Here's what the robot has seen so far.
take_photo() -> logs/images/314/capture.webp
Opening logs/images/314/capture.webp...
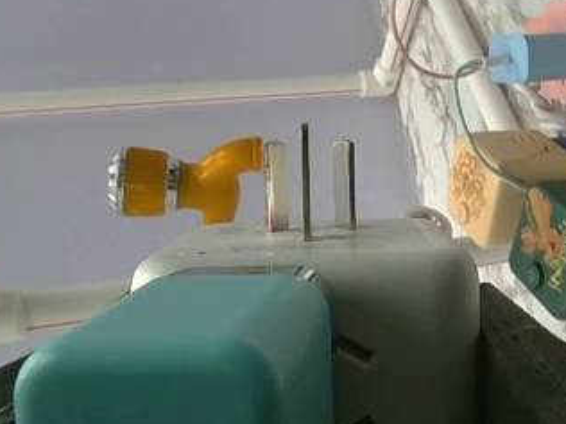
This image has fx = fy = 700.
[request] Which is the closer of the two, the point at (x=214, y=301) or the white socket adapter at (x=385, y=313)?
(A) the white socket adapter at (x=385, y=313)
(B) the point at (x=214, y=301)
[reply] B
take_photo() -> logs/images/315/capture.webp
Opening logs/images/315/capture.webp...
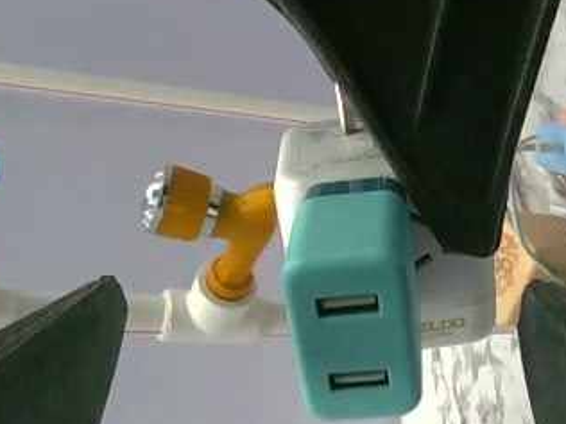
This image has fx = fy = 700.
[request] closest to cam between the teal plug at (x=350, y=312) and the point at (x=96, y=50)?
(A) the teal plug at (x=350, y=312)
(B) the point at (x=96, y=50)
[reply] A
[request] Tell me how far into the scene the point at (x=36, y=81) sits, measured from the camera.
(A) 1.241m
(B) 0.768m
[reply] B
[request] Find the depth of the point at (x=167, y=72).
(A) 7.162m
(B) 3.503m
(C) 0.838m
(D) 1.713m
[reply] C
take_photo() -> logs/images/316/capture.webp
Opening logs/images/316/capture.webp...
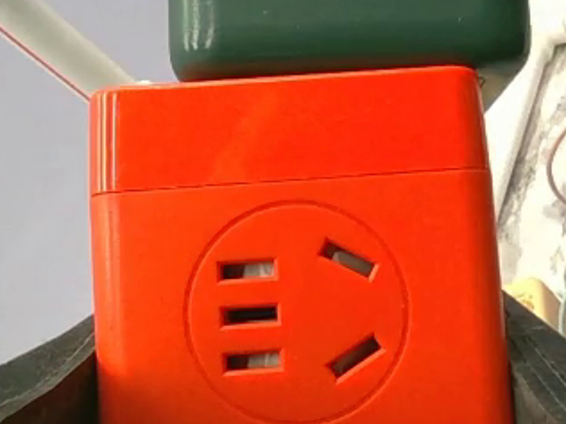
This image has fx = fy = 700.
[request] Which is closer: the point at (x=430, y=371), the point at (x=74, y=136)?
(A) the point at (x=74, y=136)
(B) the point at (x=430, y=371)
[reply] B
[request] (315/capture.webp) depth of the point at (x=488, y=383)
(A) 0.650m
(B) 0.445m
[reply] A
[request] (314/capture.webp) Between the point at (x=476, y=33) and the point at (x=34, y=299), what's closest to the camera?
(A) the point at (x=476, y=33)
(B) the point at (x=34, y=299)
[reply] B
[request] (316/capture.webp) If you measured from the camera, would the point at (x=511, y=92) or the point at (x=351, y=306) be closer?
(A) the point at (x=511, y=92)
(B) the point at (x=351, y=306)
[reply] B
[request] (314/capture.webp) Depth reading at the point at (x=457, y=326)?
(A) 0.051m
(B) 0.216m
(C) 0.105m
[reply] C
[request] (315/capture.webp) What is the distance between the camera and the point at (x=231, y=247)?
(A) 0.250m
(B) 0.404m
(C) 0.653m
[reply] B
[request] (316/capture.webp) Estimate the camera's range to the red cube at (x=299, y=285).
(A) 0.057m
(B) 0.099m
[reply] B
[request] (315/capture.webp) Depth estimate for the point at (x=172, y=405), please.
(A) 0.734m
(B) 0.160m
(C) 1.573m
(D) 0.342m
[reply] A
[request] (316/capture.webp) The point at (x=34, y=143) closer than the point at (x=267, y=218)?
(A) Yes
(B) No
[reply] B
